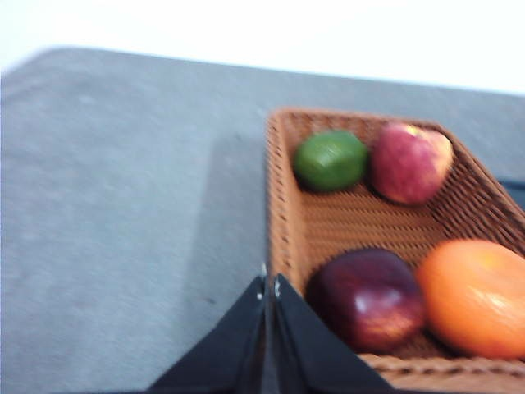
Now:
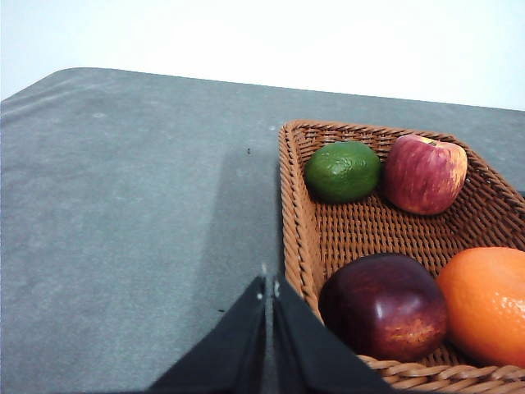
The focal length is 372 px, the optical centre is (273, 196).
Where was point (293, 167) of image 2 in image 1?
[280, 158]
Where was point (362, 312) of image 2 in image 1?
[344, 306]
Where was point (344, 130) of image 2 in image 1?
[333, 117]
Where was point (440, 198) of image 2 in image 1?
[424, 188]
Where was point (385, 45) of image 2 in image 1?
[376, 26]
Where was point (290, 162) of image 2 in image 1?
[278, 154]
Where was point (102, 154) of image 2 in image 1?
[90, 141]
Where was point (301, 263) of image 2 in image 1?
[287, 258]
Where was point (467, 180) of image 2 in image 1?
[451, 169]
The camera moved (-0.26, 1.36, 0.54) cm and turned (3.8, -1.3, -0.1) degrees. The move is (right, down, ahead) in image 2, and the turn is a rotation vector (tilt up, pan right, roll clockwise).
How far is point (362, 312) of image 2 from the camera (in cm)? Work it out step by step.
In image 1: (344, 306)
Lens distortion: small
With the camera's turn undone = (344, 306) rotated by (-3.8, 1.3, 0.1) degrees = (354, 334)
Parallax in y = 334 − 312 = 22 px
Pixels from centre = 334 − 196 = 138 px
Depth = (focal length × move down − pixels from centre × move ahead) ÷ parallax = (372 × 1.36 − 138 × 0.54) ÷ 22 = (505.92 − 74.52) ÷ 22 = 431.4 ÷ 22 = 19.6 cm
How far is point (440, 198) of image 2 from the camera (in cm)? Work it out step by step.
In image 1: (424, 188)
Lens distortion: small
With the camera's turn undone = (424, 188) rotated by (-3.8, 1.3, 0.1) degrees = (434, 213)
Parallax in y = 213 − 198 = 15 px
Pixels from centre = 213 − 196 = 17 px
Depth = (focal length × move down − pixels from centre × move ahead) ÷ parallax = (372 × 1.36 − 17 × 0.54) ÷ 15 = (505.92 − 9.18) ÷ 15 = 496.74 ÷ 15 = 33.1 cm
